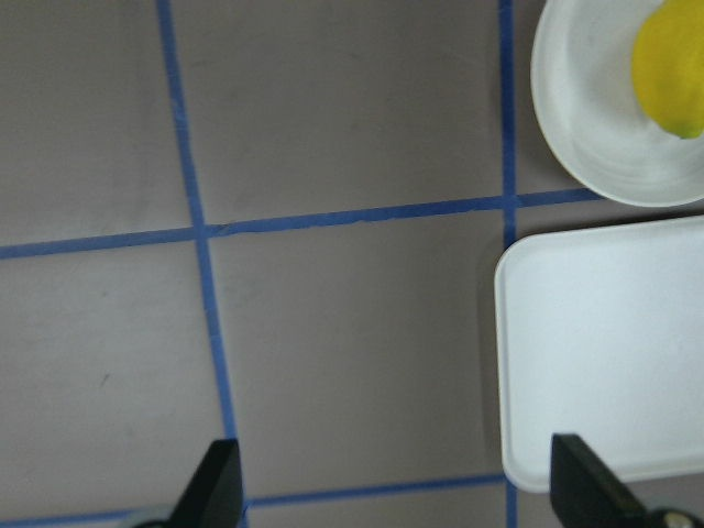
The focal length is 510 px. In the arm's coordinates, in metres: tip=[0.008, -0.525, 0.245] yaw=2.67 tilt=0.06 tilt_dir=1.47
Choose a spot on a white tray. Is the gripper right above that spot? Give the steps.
White tray: pixel (600, 307)
Where the gripper would land: (362, 283)
Offset right in the image: about 0.193 m
Offset up in the image: about -0.025 m
Image right, in the arm's axes = (cos(yaw), sin(yaw)) = (cos(2.67), sin(2.67)) = (-0.891, 0.454)
Image up, in the arm's axes = (-sin(yaw), cos(yaw)) = (-0.454, -0.891)
Move = offset right * image right + offset up * image up = 0.193 * (-0.891, 0.454) + (-0.025) * (-0.454, -0.891) = (-0.161, 0.110) m
New position = tip + move = (0.008, -0.525) + (-0.161, 0.110) = (-0.153, -0.415) m
Length of the move = sqrt((-0.161)^2 + 0.110^2) = 0.195 m
Lined up (within 0.02 m)? 0.195 >= 0.02, so no
